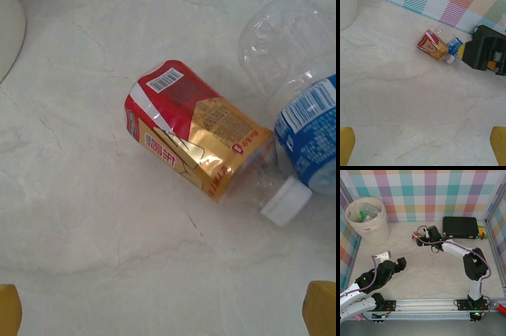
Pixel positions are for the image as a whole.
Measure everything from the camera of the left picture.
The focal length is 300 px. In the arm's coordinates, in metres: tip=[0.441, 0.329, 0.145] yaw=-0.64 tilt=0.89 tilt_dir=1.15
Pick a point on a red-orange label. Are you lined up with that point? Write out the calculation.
Red-orange label: pixel (199, 139)
Where the gripper would land, going straight down: (209, 308)
Error right in the image ≈ 0.009 m, ignoring height (the point only appears left of the landing spot because of the viewpoint)
Error up in the image ≈ 0.095 m
Image right, in the arm's axes = (cos(yaw), sin(yaw)) = (cos(-0.64), sin(-0.64)) = (0.802, -0.597)
Image up, in the arm's axes = (-sin(yaw), cos(yaw)) = (0.597, 0.802)
Move = error right · image right + error up · image up = 0.009 · (0.802, -0.597) + 0.095 · (0.597, 0.802) = (0.064, 0.071) m
New position = tip + move = (0.441, 0.329) + (0.064, 0.071) = (0.505, 0.400) m
Distance to move = √(0.064² + 0.071²) = 0.096 m
Lined up (within 0.02 m)? 0.096 ≥ 0.02, so no
